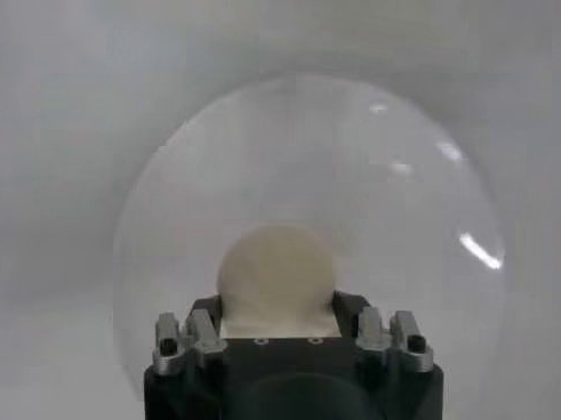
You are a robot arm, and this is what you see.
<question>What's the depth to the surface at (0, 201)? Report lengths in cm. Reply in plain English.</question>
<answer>Depth: 25.8 centimetres.</answer>
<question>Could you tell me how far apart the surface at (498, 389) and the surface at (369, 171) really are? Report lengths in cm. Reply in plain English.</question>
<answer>approx 23.7 centimetres</answer>
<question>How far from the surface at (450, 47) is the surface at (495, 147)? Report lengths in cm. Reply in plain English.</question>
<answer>It's about 9.7 centimetres.</answer>
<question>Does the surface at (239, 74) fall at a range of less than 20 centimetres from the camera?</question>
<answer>no</answer>
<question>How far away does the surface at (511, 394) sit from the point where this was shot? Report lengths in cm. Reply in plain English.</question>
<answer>Looks like 35.2 centimetres.</answer>
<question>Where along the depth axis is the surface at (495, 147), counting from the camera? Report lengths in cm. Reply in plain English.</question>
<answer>Close to 34.5 centimetres.</answer>
